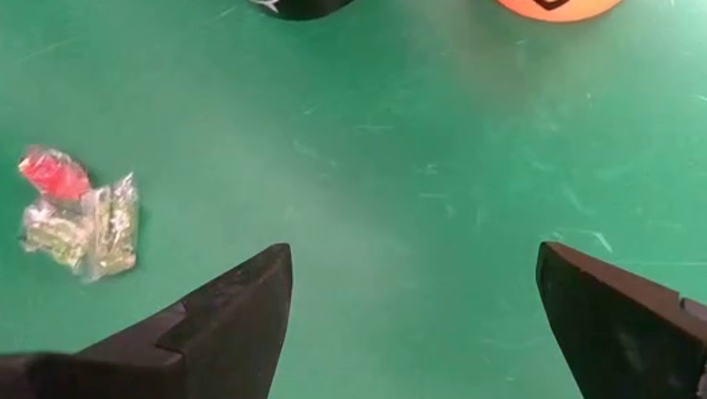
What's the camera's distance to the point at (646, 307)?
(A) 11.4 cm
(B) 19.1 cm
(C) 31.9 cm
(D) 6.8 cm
D
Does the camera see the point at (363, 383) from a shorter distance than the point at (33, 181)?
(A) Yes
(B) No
A
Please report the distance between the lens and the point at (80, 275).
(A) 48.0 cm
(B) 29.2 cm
B
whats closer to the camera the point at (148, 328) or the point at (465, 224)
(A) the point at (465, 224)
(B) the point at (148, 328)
B
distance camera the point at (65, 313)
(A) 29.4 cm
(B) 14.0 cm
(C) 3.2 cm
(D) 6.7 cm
A
